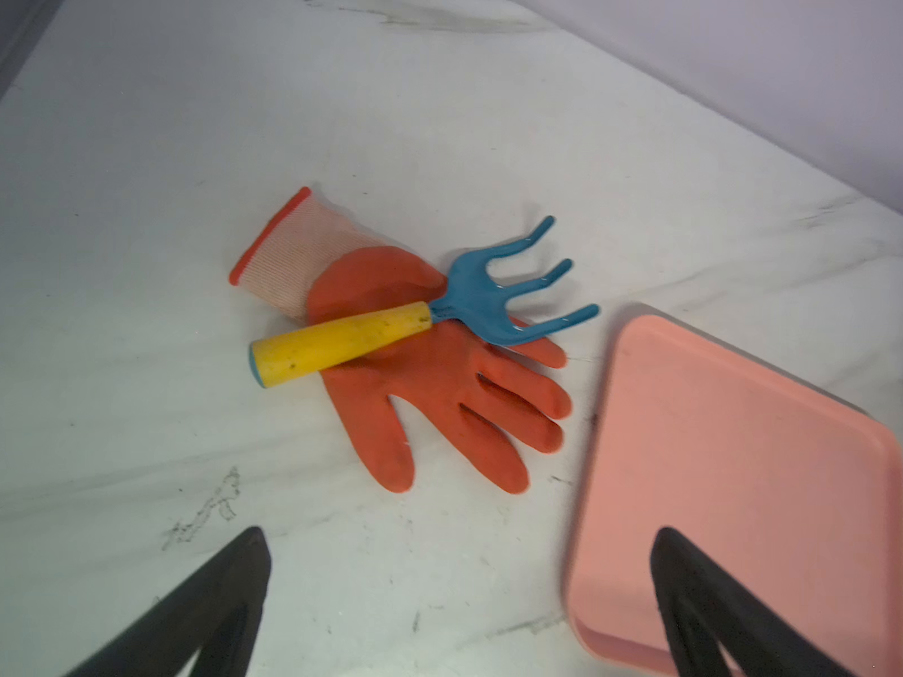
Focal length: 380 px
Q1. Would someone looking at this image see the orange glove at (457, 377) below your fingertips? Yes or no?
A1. No.

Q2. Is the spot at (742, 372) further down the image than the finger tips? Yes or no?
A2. No.

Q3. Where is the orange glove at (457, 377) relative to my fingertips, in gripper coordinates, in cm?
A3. Left: 0.5 cm, down: 4.1 cm and forward: 13.7 cm.

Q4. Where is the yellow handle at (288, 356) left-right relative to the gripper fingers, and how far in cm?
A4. Left: 9.3 cm.

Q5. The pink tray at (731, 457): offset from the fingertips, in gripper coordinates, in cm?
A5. Right: 21.0 cm, down: 12.8 cm and forward: 16.4 cm.

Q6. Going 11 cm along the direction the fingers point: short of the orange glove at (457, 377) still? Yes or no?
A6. Yes.

